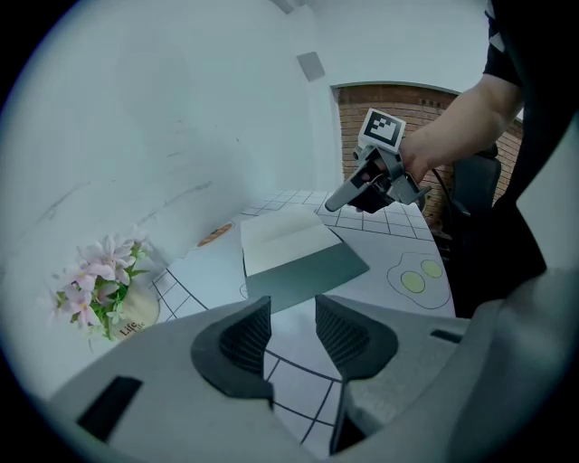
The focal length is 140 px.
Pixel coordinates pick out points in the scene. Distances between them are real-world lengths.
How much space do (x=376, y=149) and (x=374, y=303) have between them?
0.764ft

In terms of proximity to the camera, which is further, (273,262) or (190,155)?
(190,155)

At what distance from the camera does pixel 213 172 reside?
0.40 meters

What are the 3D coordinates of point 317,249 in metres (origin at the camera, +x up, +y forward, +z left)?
(-0.041, 0.290, -0.056)

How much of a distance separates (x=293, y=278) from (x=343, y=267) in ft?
0.31

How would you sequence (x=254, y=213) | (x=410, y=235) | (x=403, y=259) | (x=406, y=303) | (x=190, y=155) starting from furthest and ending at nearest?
(x=254, y=213) → (x=190, y=155) → (x=410, y=235) → (x=403, y=259) → (x=406, y=303)

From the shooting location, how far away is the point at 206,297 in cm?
21.9

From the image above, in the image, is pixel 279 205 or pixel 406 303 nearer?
pixel 406 303

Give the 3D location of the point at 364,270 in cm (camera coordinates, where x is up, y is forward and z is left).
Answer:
(-7.4, 22.5, -13.2)

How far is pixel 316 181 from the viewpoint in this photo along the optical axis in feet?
3.82

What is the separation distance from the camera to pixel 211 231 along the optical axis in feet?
1.38

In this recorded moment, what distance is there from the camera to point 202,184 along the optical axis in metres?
0.37

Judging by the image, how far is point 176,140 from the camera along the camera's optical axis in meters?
0.27

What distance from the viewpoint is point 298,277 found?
237mm

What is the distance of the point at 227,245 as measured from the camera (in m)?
0.34

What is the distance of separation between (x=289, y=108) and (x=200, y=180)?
70.5 centimetres

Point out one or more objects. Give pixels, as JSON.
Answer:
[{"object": "small pot", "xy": [127, 316]}]

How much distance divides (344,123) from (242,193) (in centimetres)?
120.1
